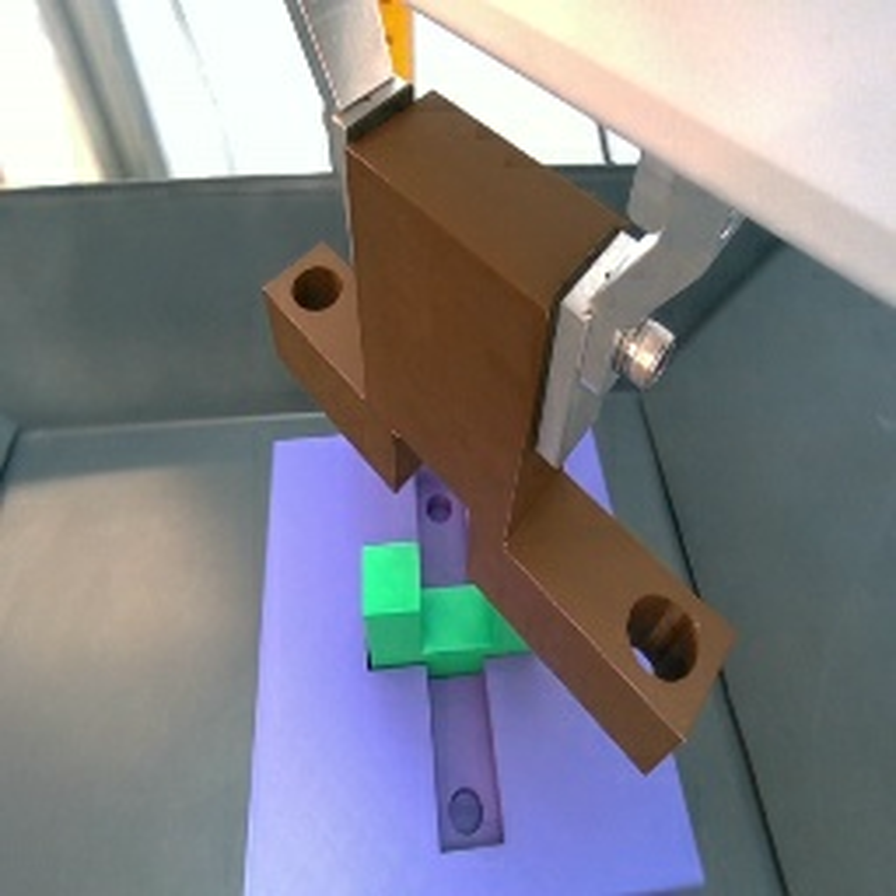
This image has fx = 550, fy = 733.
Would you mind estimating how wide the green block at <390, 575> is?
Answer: 0.027 m
